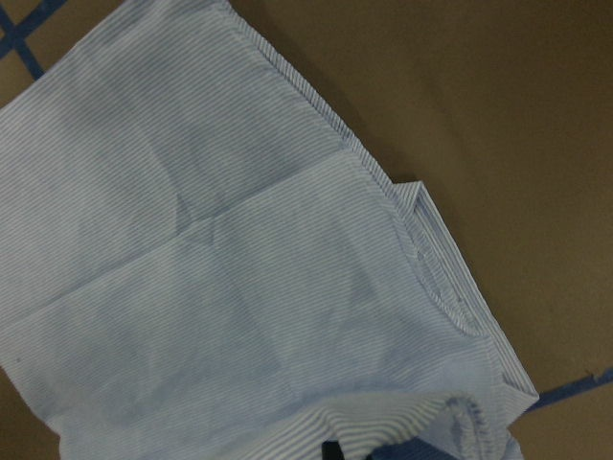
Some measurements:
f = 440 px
What's the depth to the spot at (x=149, y=220)? Tell me briefly.
307 mm or so.
Can you tell me whether the spot at (x=536, y=23) or the spot at (x=79, y=389) is closer to the camera? Answer in a sentence.
Pretty sure it's the spot at (x=536, y=23).
I need to know: is the spot at (x=164, y=393) nearer the camera than the spot at (x=237, y=126) is? True or false?
false
At what distance from the camera does the spot at (x=5, y=17) appear? Tell me briefly.
Maybe 298 mm.
What's the z-distance of the spot at (x=238, y=189) from the camera? Tell me briefly.
Around 289 mm.
